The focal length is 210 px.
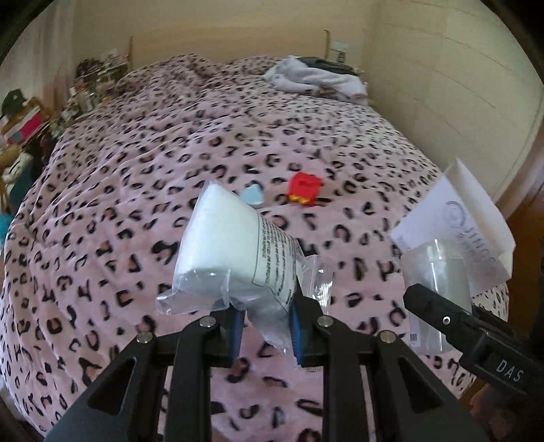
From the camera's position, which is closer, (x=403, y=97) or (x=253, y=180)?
(x=253, y=180)

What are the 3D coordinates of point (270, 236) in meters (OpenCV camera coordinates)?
(0.002, 0.004, 0.101)

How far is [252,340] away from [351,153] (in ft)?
1.650

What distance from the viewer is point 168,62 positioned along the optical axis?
861mm

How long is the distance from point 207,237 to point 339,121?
2.452 feet

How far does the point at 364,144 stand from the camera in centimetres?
55.6

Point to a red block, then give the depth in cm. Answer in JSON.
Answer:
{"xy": [305, 188], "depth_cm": 34.5}

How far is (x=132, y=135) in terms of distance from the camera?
0.517 metres

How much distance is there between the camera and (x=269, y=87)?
2.698 feet

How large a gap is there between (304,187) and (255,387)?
308 millimetres

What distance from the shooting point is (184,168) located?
0.409 metres

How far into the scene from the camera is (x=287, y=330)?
0.338 ft

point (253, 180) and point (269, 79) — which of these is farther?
point (269, 79)

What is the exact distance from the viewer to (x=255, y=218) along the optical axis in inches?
4.06

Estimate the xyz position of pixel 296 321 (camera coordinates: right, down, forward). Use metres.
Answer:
(0.013, 0.040, 0.081)

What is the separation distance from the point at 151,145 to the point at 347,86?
3.106 feet

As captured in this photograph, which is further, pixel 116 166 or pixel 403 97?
pixel 403 97

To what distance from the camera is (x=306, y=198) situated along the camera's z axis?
13.56 inches
